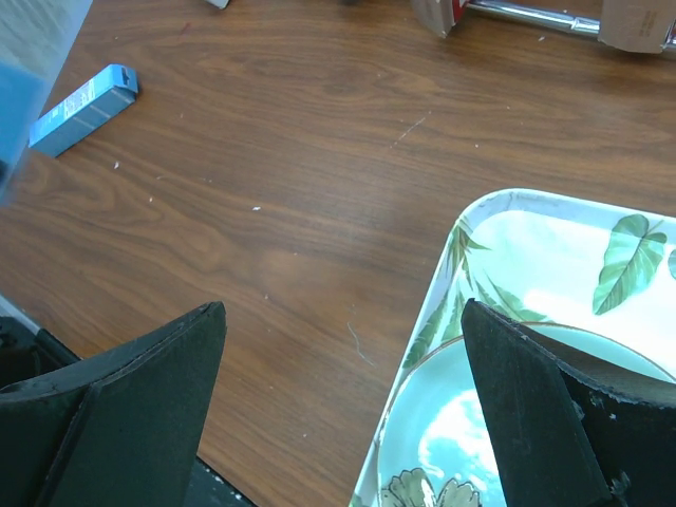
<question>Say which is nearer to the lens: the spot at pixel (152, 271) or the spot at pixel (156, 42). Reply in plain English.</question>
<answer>The spot at pixel (152, 271) is closest.</answer>
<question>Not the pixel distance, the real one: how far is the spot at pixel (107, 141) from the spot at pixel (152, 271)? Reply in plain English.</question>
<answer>I'd say 212 mm.</answer>
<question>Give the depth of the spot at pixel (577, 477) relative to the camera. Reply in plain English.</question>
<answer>Maybe 76 mm.</answer>
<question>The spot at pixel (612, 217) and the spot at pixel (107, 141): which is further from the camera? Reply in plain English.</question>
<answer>The spot at pixel (107, 141) is further away.</answer>
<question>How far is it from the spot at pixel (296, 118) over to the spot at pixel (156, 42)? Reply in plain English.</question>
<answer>Around 271 mm, point to point.</answer>
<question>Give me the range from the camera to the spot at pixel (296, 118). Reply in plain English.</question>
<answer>I'd estimate 407 mm.</answer>
